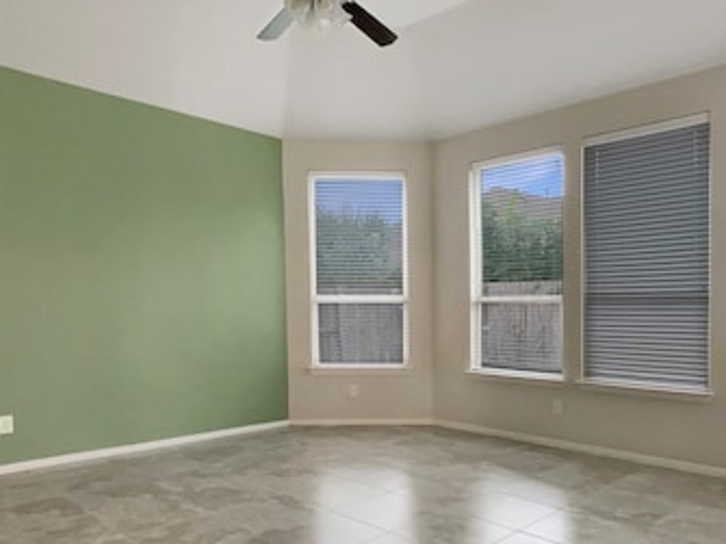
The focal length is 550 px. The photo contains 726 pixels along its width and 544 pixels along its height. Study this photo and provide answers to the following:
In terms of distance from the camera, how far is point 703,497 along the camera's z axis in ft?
10.2

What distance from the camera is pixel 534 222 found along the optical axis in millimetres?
4860

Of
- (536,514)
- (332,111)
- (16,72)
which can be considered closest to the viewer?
(536,514)

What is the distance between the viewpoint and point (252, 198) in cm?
561

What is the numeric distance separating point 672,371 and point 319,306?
3.36m

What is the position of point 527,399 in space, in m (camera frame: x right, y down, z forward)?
(1.50, 1.16, 4.73)

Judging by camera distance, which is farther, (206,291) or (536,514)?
(206,291)

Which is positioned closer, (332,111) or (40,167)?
(40,167)

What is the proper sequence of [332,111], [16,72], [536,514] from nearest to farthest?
[536,514] < [16,72] < [332,111]

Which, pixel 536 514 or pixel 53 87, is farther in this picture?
pixel 53 87

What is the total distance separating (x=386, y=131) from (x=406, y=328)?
6.37 ft

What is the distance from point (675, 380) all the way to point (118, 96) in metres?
4.93

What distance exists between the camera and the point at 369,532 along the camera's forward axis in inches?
112

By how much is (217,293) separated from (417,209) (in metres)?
2.10

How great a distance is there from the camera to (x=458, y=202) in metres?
5.38

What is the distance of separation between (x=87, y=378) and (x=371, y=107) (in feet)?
11.0

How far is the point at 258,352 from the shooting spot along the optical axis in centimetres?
551

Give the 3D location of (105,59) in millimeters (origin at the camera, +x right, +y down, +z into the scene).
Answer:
(-1879, -1538, 4591)

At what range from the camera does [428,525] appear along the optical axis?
9.51ft

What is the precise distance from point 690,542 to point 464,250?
3.26 meters

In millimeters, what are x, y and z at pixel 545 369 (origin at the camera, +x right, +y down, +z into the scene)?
(1637, 880, 4695)

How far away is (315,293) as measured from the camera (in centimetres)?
575

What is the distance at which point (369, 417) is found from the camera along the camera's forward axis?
557 centimetres
